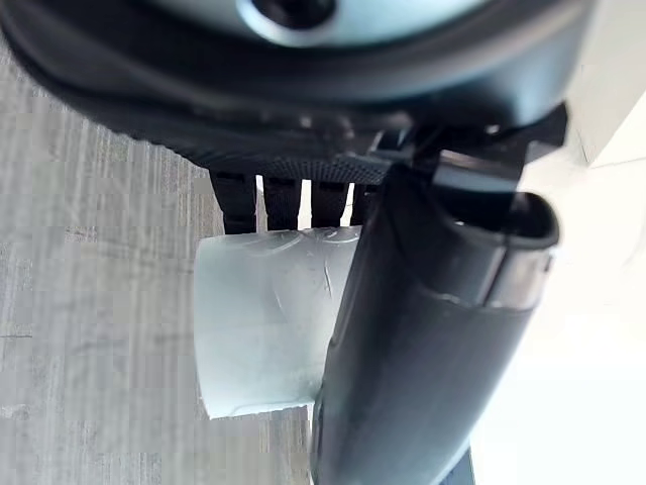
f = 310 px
Prompt: If I drew a straight line from the point at (255, 274) to the point at (369, 392), how long would it be (cm)? Leave out the unit.
Response: 6

Prompt: Tell me: the point at (327, 187) or the point at (369, 392), which is nearer the camera?
Response: point at (369, 392)

Prompt: What's the camera's distance to the point at (234, 381) (cm)? Leave out the unit.
Response: 10

